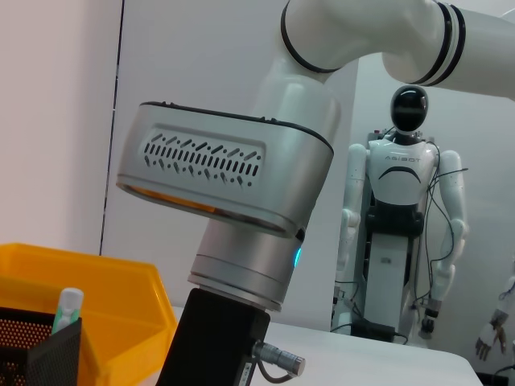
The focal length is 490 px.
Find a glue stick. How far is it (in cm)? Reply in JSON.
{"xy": [67, 310], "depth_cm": 33.8}
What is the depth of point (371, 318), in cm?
234.0
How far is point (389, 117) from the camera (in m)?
2.520
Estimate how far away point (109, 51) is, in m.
0.796
